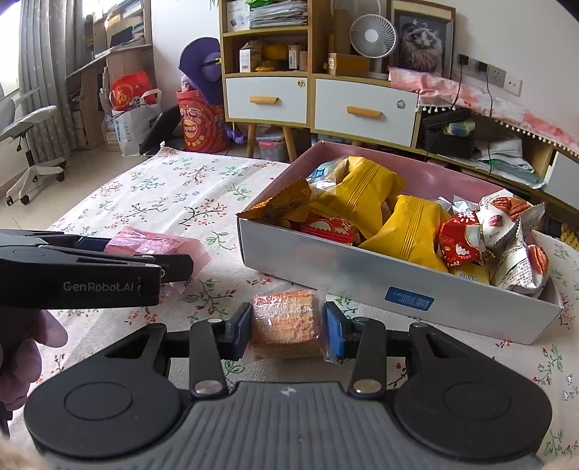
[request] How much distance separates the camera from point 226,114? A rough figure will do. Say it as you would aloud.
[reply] One thousand fifty-one millimetres
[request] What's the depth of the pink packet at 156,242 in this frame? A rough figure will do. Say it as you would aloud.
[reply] One hundred seventy-seven millimetres
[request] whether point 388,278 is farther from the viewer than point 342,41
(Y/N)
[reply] N
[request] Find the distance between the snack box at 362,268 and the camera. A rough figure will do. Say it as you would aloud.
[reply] One hundred fifty-nine millimetres
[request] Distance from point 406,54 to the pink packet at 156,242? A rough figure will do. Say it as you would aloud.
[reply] One thousand one hundred fifty-six millimetres
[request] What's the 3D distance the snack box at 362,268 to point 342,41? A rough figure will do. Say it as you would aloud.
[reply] One thousand eighteen millimetres
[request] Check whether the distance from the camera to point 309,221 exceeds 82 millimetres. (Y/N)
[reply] Y
